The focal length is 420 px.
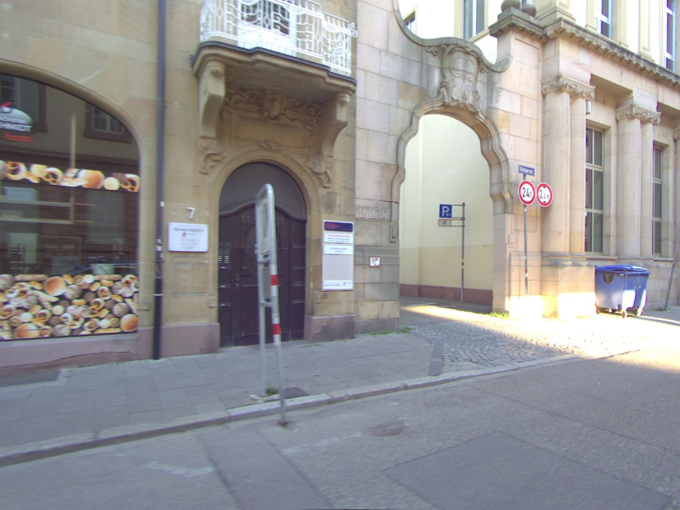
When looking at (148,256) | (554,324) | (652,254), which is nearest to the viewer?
(148,256)

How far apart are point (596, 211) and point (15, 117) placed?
14.3 m

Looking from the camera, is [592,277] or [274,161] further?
[592,277]

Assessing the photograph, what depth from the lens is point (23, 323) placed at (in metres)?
5.54

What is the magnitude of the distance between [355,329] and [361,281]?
2.92 ft

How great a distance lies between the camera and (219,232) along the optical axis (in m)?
6.84

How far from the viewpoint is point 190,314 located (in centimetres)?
635

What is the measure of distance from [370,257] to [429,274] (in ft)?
22.7

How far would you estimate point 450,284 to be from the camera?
13.7m

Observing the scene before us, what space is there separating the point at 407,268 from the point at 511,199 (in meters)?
5.62

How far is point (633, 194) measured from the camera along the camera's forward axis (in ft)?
40.8

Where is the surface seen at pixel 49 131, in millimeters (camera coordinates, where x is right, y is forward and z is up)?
(-5502, 8134, 2256)

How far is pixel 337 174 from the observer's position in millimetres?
7558

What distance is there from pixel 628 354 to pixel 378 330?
4376 mm

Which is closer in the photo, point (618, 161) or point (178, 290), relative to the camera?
point (178, 290)

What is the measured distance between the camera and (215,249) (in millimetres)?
6797

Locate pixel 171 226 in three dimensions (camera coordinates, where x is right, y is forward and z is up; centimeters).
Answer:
(-247, 622, 40)

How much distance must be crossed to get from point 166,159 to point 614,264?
11107 mm

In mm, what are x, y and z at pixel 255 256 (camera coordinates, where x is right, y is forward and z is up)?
(-957, 4786, -10)

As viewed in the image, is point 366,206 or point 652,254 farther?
point 652,254

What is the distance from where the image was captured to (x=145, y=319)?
603 cm

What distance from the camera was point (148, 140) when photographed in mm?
6117

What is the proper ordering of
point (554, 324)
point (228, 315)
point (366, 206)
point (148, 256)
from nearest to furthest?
point (148, 256) → point (228, 315) → point (366, 206) → point (554, 324)
